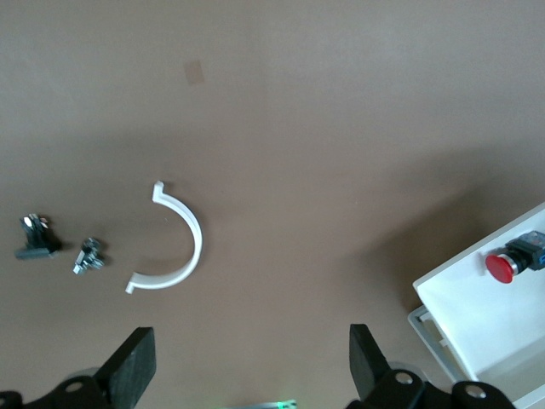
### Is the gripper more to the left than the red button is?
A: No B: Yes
B: Yes

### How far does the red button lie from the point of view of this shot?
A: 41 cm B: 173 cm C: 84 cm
A: 41 cm

